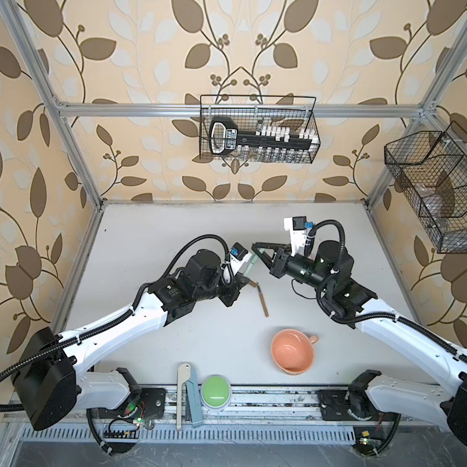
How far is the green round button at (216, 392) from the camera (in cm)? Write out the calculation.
Edges: (201, 392), (232, 392)
Real size ≈ 8.1 cm
Size in the image = 232 − 201 = 31 px
Focal length ≈ 290 px
Distance = focal length × real size ÷ size in the image = 290 × 8.1 ÷ 31 = 75.8 cm
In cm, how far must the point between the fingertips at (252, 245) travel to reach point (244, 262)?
7.0
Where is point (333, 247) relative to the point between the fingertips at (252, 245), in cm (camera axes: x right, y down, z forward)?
14.8, -0.3, -14.3
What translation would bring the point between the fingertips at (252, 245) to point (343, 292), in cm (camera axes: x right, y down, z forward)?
17.4, 9.2, -13.0
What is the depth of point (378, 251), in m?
1.076
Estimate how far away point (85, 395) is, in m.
0.502
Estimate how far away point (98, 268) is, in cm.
104.9
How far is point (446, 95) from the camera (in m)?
0.868
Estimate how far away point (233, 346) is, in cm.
85.2
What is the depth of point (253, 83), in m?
0.881
